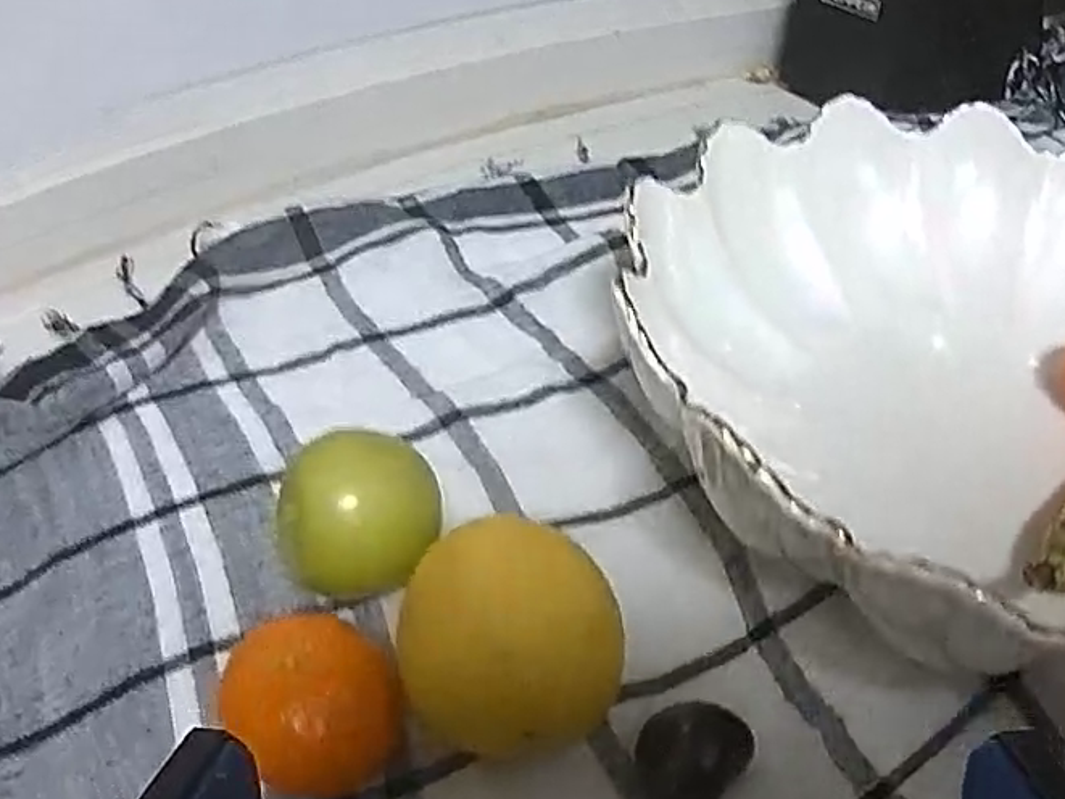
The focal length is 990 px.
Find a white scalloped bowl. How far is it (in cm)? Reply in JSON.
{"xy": [882, 281], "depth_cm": 37.9}
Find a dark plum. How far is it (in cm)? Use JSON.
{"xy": [692, 759], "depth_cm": 22.6}
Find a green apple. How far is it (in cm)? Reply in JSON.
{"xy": [358, 509], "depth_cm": 25.5}
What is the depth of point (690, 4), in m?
0.534
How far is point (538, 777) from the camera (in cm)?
24.1
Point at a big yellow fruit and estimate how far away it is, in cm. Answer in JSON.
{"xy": [511, 614], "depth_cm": 22.0}
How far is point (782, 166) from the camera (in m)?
0.367
